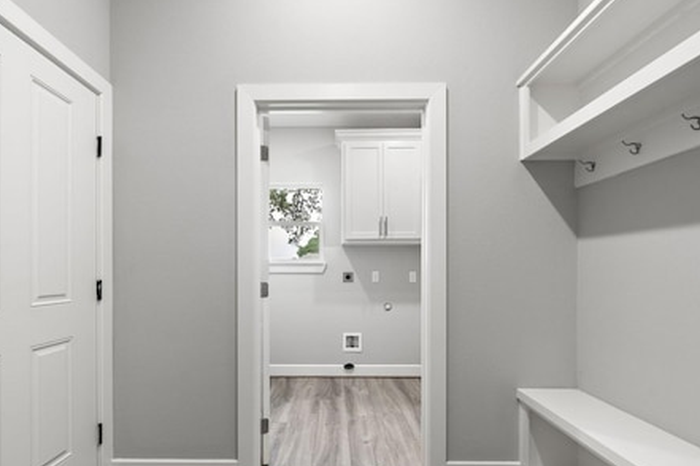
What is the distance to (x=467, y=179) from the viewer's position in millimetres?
2500

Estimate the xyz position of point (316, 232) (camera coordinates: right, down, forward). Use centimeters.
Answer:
(-35, 0, 513)

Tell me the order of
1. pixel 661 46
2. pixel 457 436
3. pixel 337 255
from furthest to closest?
pixel 337 255 > pixel 457 436 > pixel 661 46

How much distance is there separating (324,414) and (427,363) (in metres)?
1.58

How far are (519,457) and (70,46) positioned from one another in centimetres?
282

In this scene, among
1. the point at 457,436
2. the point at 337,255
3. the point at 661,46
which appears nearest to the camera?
the point at 661,46

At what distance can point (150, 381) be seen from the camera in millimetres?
2404

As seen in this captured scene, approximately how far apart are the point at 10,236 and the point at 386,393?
3405 mm

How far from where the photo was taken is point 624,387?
205 centimetres

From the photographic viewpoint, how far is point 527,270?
2473 mm

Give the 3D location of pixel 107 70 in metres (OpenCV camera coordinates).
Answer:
(-1.21, -0.80, 2.48)

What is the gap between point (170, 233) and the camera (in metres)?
2.46

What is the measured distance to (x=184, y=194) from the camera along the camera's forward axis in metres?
2.48

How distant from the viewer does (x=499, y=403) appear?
2425mm

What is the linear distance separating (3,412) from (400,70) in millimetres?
2237

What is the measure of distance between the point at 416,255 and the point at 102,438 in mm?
3422

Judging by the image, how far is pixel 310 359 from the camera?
4.99m

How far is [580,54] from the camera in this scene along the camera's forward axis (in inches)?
83.0

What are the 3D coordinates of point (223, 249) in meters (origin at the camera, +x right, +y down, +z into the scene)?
(-0.64, 0.09, 2.46)

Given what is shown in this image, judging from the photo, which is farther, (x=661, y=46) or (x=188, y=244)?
(x=188, y=244)

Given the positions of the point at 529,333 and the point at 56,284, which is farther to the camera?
the point at 529,333

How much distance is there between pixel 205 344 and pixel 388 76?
5.35ft
